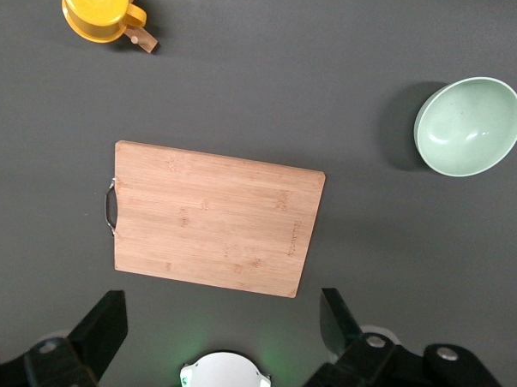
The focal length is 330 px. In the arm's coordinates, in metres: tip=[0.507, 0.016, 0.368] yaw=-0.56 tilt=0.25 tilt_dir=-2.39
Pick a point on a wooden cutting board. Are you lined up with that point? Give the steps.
Wooden cutting board: pixel (205, 219)
Spot straight below the gripper: (253, 148)
Offset right in the image ≈ -0.080 m
Offset up in the image ≈ -0.117 m
Image right, in the arm's axes = (cos(yaw), sin(yaw)) = (cos(-0.56), sin(-0.56)) = (0.847, -0.531)
Image up, in the arm's axes = (-sin(yaw), cos(yaw)) = (0.531, 0.847)
Move = offset right × image right + offset up × image up = -0.080 × (0.847, -0.531) + (-0.117) × (0.531, 0.847) = (-0.130, -0.057) m
New position = tip + move = (0.507, 0.016) + (-0.130, -0.057) = (0.377, -0.041) m
Length of the move = √((-0.130)² + (-0.057)²) = 0.142 m
Lined up (within 0.02 m)? 0.142 ≥ 0.02, so no
